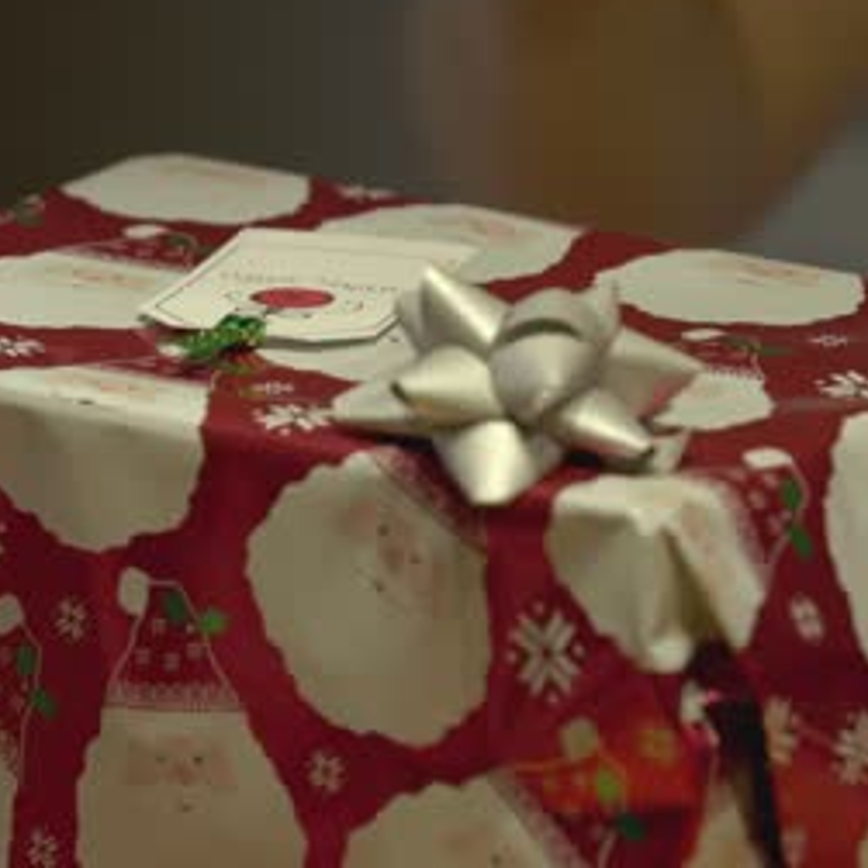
1. camera to the silver bow located at 520,385 distance pls
A rough figure will do.
102 centimeters.
2. Tell me if the gift tag located at 302,285 is nearer to the camera than 200 centimeters. Answer yes or no.
Yes.
3. Figure out the depth difference between pixel 727,133 and the closer pixel 499,326
A rough figure will do.
47 centimeters.
4. Give me the range from the camera to pixel 866,95. A rough figure will do.
150 centimeters.
